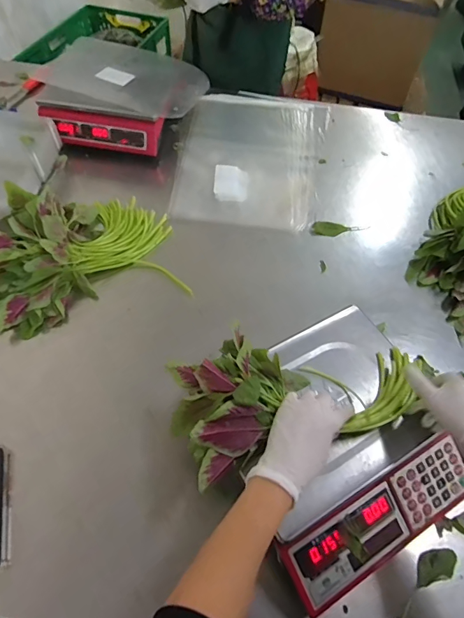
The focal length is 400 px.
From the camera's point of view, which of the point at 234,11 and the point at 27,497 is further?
the point at 234,11

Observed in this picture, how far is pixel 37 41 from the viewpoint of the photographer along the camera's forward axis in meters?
1.559

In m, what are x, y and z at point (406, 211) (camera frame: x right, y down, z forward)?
(0.422, -0.237, 0.963)

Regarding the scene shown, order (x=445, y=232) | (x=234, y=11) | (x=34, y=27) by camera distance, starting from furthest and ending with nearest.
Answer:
(x=34, y=27) → (x=234, y=11) → (x=445, y=232)

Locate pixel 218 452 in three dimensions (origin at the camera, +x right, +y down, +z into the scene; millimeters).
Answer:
(-17, 173, 481)

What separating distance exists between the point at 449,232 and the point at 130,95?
2.657 ft

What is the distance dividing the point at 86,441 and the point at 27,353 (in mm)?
192

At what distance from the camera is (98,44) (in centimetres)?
111.8

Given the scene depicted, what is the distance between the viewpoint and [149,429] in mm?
633

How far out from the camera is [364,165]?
1069 mm

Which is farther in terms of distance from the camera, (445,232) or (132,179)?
(132,179)

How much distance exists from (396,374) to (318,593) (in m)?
0.293

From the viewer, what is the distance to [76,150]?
1005mm

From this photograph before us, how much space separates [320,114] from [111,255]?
0.769 metres

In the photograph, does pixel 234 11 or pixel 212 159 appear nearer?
pixel 212 159

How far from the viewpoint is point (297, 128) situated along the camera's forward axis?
1111 mm

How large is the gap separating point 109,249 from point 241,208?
12.57 inches

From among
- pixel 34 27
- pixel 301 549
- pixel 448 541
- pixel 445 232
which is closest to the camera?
pixel 301 549

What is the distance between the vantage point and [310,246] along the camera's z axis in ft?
2.835

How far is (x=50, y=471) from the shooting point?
607mm

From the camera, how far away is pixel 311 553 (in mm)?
484

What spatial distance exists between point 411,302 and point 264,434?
18.72 inches

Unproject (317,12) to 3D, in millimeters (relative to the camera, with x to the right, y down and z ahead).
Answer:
(491, -1711, 2295)
